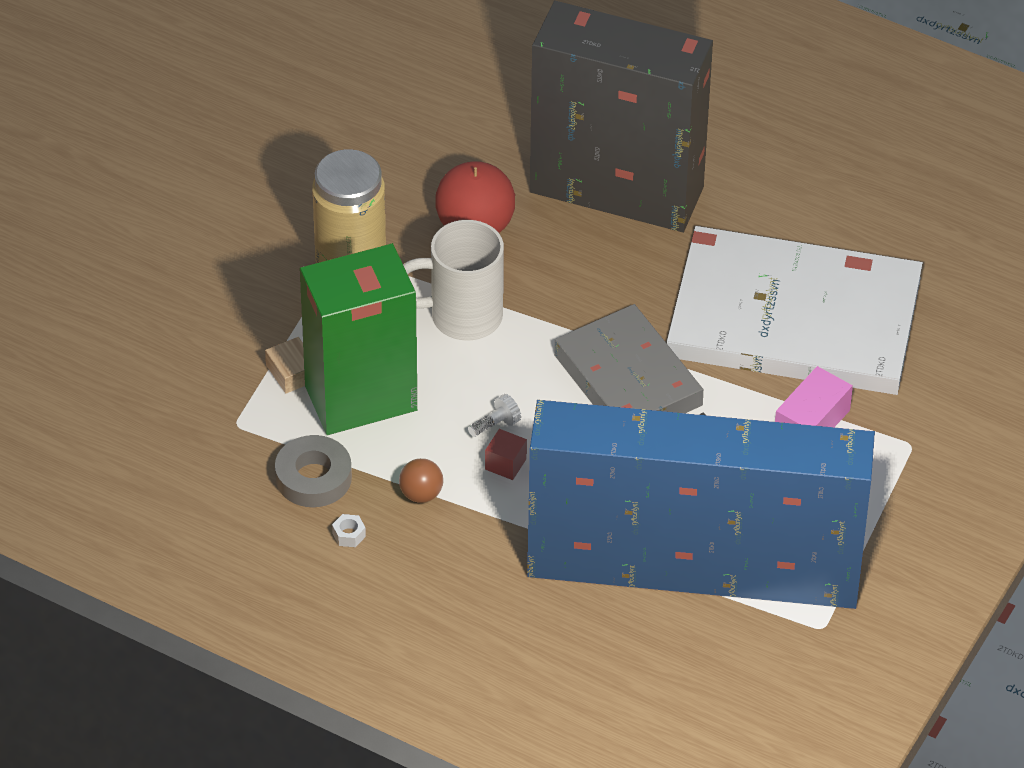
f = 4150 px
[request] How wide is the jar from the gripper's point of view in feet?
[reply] 0.2ft
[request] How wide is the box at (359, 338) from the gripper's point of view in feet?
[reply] 0.3ft
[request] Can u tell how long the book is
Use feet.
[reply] 0.7ft
